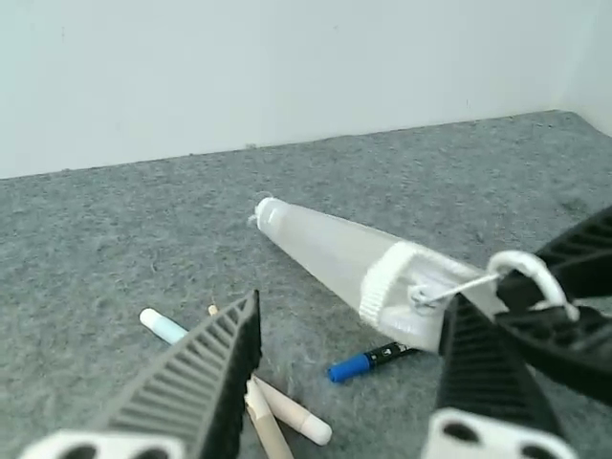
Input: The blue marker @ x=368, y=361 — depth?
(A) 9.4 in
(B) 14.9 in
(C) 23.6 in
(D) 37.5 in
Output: (A) 9.4 in
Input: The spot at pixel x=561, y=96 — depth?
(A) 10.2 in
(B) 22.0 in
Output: (B) 22.0 in
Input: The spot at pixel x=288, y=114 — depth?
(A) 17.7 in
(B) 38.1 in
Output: (A) 17.7 in
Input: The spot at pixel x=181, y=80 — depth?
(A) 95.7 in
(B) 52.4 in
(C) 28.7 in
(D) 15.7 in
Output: (D) 15.7 in
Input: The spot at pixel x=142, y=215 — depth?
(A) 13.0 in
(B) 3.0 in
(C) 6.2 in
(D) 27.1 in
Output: (A) 13.0 in
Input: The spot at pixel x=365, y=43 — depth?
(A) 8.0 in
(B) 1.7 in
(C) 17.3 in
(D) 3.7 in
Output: (C) 17.3 in
